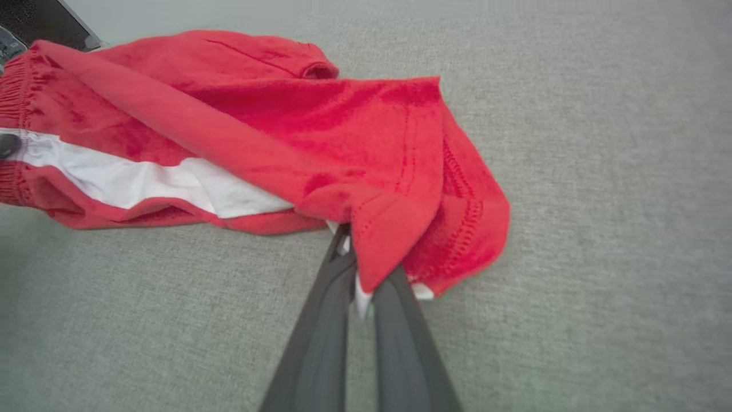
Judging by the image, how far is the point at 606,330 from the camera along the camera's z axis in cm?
9.5

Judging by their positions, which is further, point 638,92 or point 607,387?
point 638,92

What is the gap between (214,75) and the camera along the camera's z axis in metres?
0.157

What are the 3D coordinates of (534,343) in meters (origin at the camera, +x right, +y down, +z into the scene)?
(0.060, 0.050, 0.098)

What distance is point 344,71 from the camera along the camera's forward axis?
0.203 meters

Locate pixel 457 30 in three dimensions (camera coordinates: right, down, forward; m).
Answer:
(0.069, -0.128, 0.206)

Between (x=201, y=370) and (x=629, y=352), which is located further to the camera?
(x=201, y=370)

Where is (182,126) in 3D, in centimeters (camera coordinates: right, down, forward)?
(-8.7, -3.7, 13.2)

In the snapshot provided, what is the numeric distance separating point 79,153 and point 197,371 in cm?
14.7

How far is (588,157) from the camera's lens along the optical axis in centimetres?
12.8

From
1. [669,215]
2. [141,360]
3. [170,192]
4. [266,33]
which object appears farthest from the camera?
[266,33]

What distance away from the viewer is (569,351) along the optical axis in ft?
0.309

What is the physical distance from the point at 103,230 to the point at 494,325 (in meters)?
0.228

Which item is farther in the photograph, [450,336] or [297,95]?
[297,95]

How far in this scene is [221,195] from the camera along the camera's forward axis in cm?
13.8

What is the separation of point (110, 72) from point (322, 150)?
126 millimetres

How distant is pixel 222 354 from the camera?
12.0 centimetres

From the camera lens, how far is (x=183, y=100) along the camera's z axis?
138 mm

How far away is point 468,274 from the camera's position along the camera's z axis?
10.8 cm

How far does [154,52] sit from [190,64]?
38 millimetres

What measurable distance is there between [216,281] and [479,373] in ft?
0.402

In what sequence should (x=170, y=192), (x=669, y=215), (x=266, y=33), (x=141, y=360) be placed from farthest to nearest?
(x=266, y=33) > (x=170, y=192) > (x=141, y=360) > (x=669, y=215)

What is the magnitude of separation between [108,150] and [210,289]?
11.2 cm
